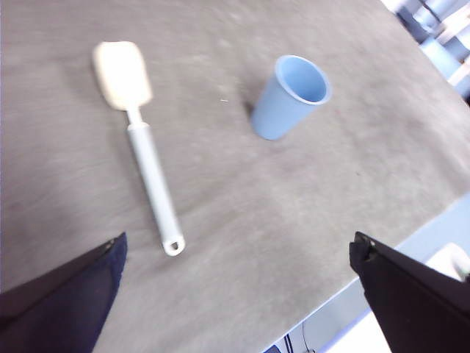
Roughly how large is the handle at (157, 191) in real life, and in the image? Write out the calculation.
Real size ≈ 16.6 cm
Edge pixels: (136, 122), (176, 253)
Size in the image = √((176 - 136)² + (253 - 122)²) = 137 px
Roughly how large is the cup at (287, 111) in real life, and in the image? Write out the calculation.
Real size ≈ 11.8 cm
Edge pixels: (274, 139), (311, 63)
Size in the image = √((311 - 274)² + (139 - 63)²) = 85 px
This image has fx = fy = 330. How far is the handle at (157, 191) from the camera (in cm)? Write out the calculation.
Distance = focal length · real size / size in the image = 330 · 16.6 / 137 = 40.0 cm
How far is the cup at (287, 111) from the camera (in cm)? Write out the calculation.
Distance = focal length · real size / size in the image = 330 · 11.8 / 85 = 45.8 cm
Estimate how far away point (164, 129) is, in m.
0.449
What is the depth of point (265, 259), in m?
0.413
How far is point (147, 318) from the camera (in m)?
0.331
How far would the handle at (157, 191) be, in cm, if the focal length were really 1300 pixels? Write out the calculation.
Distance = focal length · real size / size in the image = 1300 · 16.6 / 137 = 157.5 cm
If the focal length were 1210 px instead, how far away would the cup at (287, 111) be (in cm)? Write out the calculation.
Distance = focal length · real size / size in the image = 1210 · 11.8 / 85 = 168.0 cm
